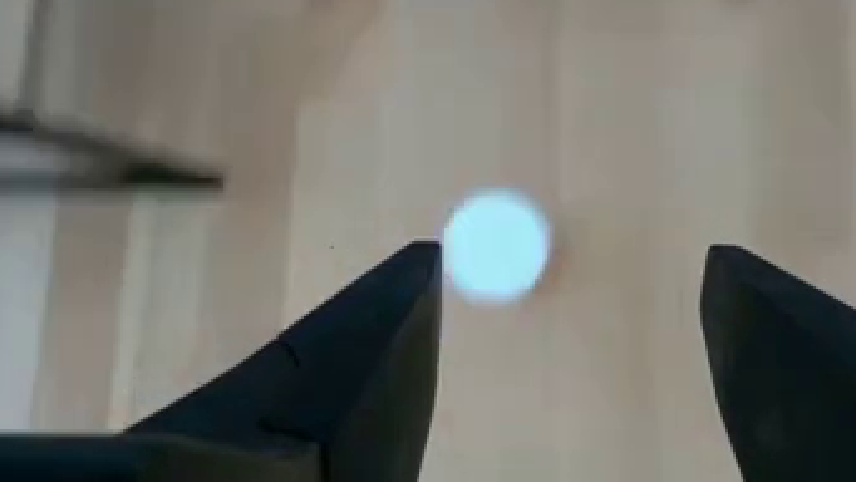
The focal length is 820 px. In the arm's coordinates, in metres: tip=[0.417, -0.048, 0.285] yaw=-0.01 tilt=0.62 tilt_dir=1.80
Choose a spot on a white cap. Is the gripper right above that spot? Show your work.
White cap: at (495, 244)
Where the gripper would land: (629, 334)
Error right in the image ≈ -0.052 m
Error up in the image ≈ 0.035 m
Image right, in the arm's axes = (cos(yaw), sin(yaw)) = (cos(-0.01), sin(-0.01)) = (1.000, -0.010)
Image up, in the arm's axes = (-sin(yaw), cos(yaw)) = (0.010, 1.000)
Move = error right * image right + error up * image up = -0.052 * (1.000, -0.010) + 0.035 * (0.010, 1.000) = (-0.052, 0.036) m
New position = tip + move = (0.417, -0.048) + (-0.052, 0.036) = (0.365, -0.012) m
Distance to move = sqrt((-0.052)^2 + 0.036^2) = 0.063 m
Lined up (within 0.02 m)? 0.063 >= 0.02, so no
